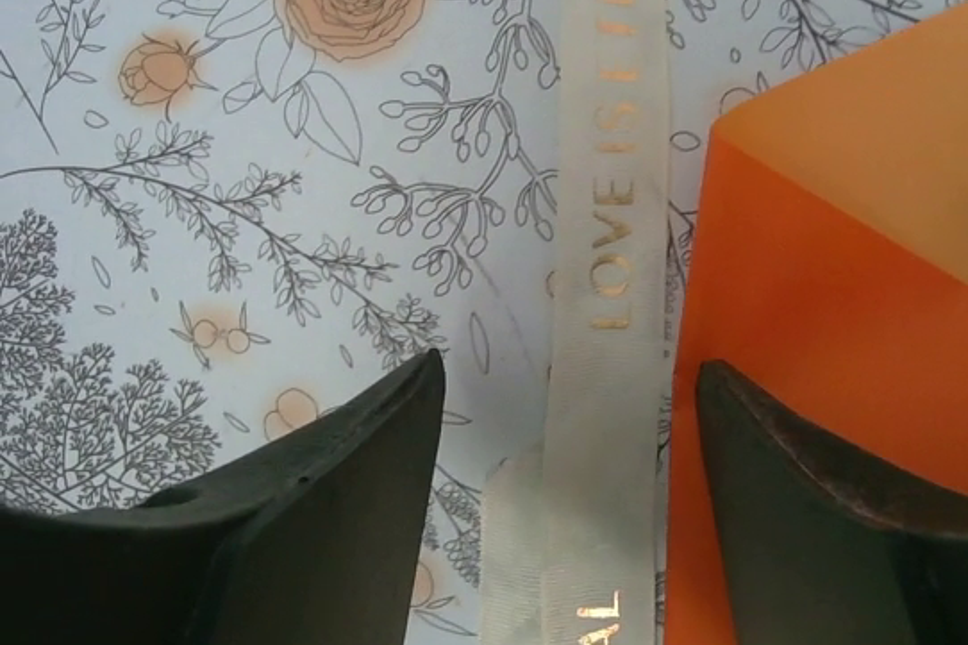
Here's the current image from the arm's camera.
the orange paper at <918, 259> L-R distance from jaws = right by 73 millimetres
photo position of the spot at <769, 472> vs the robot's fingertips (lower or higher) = lower
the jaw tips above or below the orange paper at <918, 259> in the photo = below
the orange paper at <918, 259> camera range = 145 millimetres
